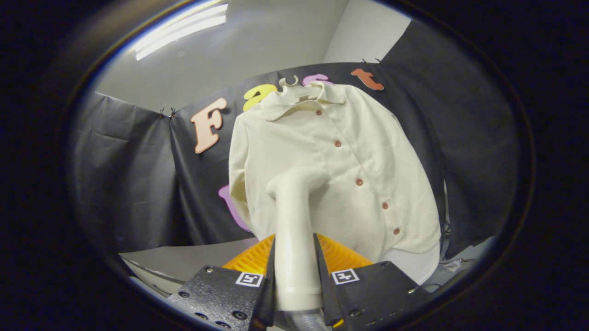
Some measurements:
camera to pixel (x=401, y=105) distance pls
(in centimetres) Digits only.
69.5
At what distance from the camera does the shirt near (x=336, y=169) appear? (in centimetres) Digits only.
28.1
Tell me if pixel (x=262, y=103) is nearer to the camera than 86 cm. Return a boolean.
true
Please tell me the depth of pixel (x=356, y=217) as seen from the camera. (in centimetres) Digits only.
25.0
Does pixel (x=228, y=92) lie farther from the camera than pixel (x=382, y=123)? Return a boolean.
true
